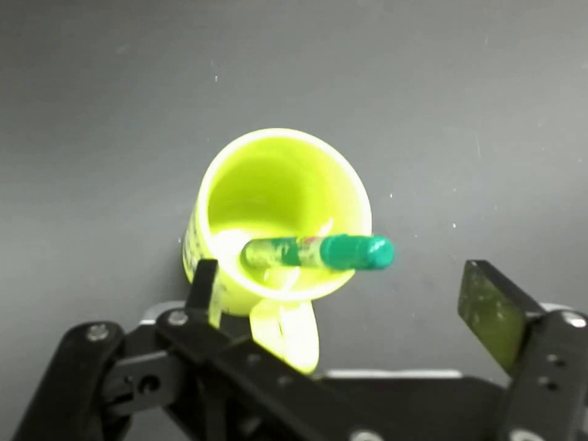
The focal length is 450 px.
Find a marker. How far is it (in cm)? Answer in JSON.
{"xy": [318, 253], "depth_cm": 19.5}
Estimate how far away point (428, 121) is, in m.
0.368
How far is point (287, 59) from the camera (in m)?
0.351
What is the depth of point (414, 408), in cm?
8.7
